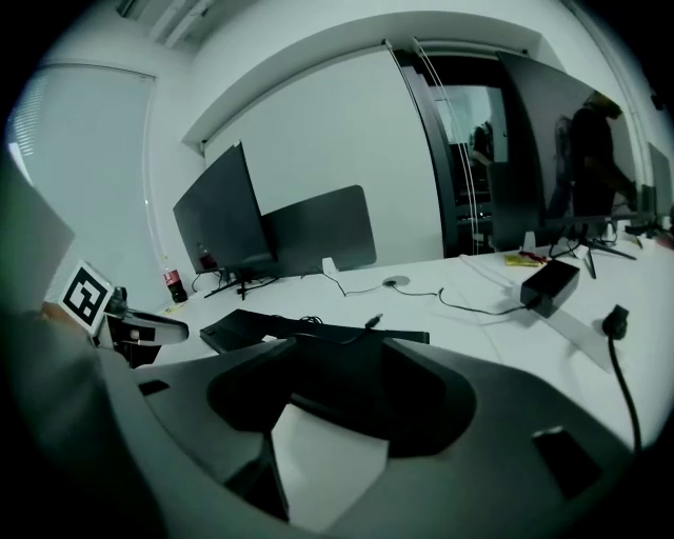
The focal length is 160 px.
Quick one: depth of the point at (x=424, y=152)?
~499 mm
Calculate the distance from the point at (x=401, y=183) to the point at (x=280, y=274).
~600 mm
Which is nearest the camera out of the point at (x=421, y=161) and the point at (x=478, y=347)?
the point at (x=478, y=347)
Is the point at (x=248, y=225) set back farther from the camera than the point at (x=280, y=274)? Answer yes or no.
no
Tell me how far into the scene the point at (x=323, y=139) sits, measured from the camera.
~585 mm
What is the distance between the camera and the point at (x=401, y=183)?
~561 mm
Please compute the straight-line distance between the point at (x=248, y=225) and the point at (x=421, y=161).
~663 mm
